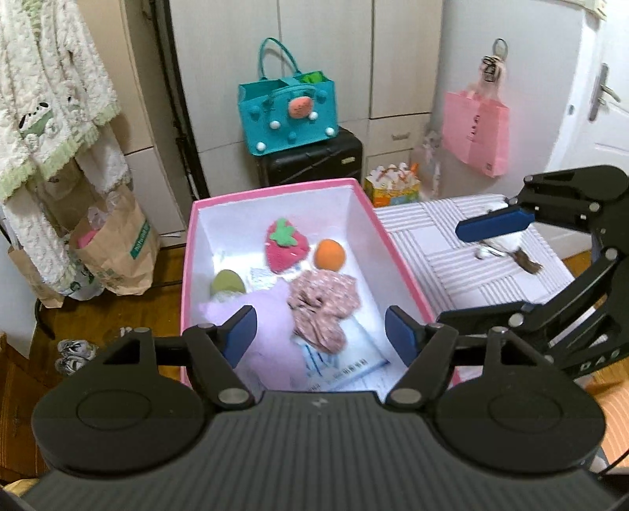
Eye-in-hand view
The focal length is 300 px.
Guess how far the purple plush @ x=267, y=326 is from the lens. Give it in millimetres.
Around 250 mm.
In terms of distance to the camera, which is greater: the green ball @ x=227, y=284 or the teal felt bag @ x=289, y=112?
The teal felt bag is deeper.
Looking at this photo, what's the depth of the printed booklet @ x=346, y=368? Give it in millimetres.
277 mm.
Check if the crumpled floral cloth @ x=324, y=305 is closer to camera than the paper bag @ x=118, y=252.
Yes
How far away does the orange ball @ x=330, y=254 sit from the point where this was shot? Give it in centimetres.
36.8 cm.
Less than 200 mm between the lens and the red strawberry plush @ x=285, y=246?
No
